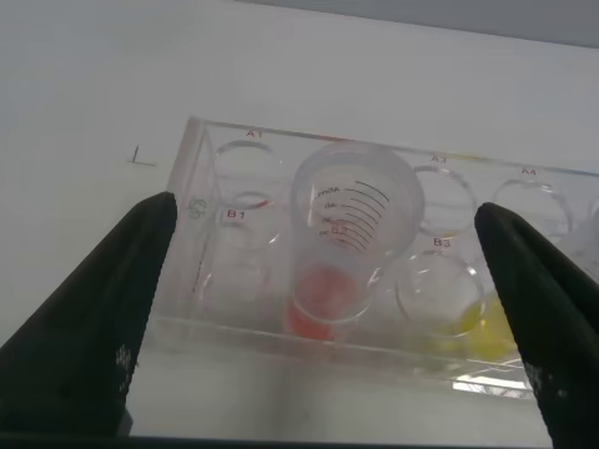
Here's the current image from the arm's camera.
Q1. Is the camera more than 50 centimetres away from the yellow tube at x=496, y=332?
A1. no

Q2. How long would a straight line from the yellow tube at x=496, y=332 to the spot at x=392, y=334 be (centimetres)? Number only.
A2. 4.8

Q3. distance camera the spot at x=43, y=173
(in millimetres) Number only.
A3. 230

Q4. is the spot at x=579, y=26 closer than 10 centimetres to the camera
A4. no

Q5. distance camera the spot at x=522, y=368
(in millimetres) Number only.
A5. 195

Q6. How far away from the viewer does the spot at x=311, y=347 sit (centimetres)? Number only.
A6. 19.4

